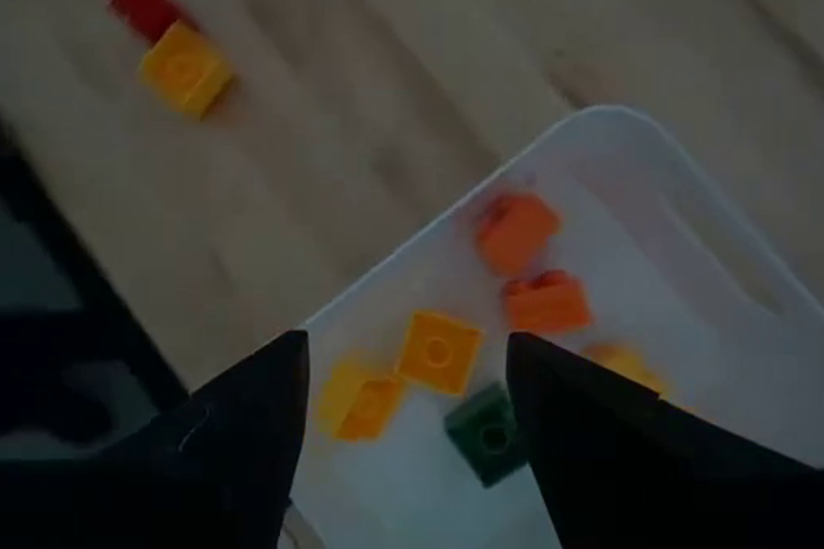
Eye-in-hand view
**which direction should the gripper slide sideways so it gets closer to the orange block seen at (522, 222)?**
right

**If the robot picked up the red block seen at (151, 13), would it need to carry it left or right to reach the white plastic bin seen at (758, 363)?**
right

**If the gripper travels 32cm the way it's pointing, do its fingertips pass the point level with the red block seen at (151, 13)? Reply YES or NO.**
YES

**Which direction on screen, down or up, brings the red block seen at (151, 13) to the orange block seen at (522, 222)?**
down

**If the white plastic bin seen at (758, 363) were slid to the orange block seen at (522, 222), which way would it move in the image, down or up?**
up

